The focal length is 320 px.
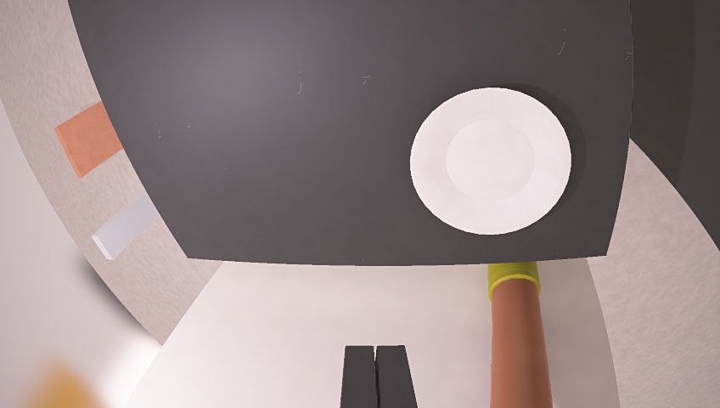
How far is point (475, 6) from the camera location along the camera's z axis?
0.279m

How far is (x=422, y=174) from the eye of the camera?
397mm

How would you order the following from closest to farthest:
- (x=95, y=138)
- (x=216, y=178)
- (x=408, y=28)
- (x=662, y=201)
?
(x=408, y=28), (x=216, y=178), (x=662, y=201), (x=95, y=138)

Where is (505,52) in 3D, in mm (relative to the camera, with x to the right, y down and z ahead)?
(158, -165, 298)

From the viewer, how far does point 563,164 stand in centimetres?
33.0

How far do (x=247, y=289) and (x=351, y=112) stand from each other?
0.539 m

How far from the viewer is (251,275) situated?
0.776 m

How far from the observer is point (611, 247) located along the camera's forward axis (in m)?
1.099

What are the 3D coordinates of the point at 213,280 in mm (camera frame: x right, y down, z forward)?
(-399, 209, 796)

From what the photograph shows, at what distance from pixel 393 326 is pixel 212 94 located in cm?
49.1

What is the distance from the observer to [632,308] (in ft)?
4.082

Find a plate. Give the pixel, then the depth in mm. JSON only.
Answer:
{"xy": [491, 161], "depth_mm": 374}

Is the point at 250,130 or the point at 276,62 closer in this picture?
the point at 276,62

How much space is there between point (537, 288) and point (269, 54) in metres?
0.524

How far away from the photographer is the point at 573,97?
0.299 m

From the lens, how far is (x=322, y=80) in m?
0.378

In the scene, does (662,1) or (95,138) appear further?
(95,138)

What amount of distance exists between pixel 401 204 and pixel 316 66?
0.221 metres
